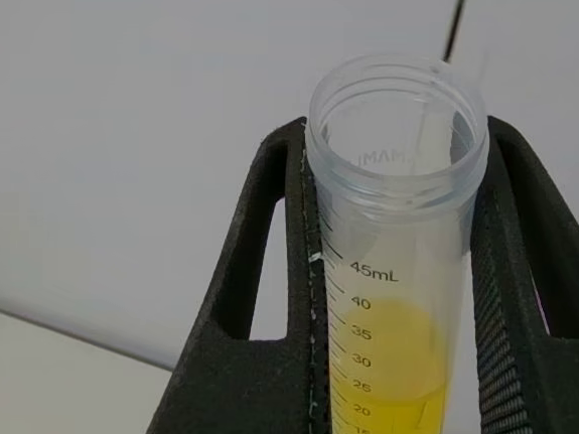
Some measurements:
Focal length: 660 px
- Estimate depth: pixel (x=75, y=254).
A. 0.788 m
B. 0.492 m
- B. 0.492 m
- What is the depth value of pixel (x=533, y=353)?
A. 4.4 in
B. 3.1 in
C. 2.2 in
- B. 3.1 in
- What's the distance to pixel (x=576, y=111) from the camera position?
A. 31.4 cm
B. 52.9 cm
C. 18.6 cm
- A. 31.4 cm
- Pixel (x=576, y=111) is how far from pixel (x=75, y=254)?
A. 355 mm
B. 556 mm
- A. 355 mm
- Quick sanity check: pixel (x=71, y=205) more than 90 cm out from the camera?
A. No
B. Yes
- A. No
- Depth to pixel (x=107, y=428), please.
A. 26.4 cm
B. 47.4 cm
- B. 47.4 cm
